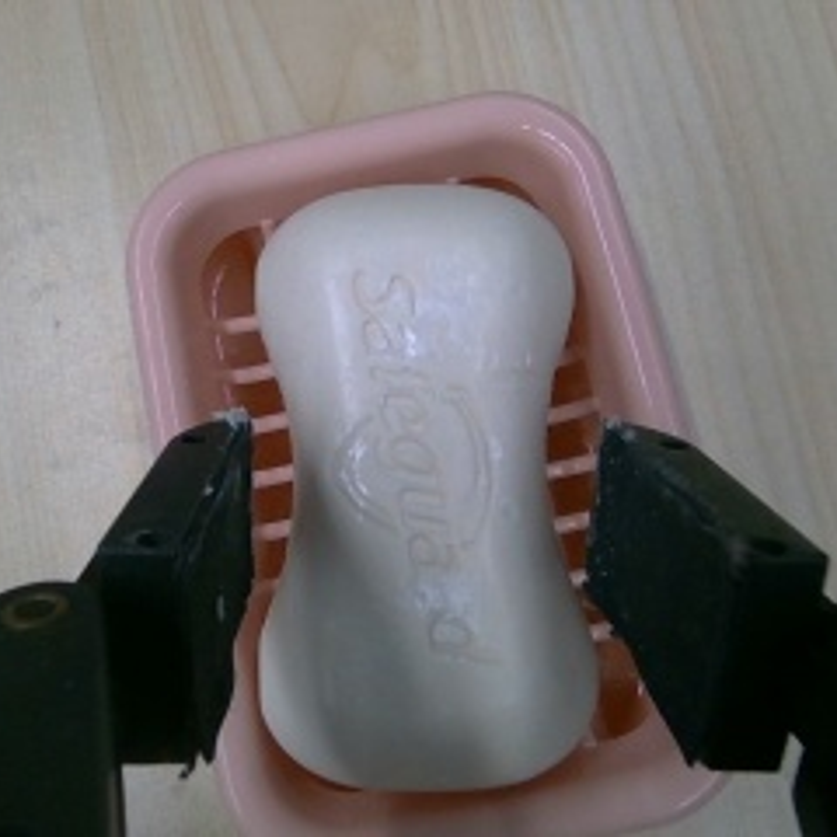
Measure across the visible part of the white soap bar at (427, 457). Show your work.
Real size ≈ 9.0 cm
Endpoints: (427, 186), (427, 789)
Apparent size = 789 - 186 = 603 px
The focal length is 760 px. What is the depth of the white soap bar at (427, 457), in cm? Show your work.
Distance = focal length × real size / apparent size = 760 × 9.0 / 603 = 11.3 cm
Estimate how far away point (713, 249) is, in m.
0.156
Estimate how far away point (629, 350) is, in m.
0.124
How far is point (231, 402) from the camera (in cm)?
13.1
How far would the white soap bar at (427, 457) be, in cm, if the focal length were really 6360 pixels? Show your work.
Distance = focal length × real size / apparent size = 6360 × 9.0 / 603 = 94.9 cm
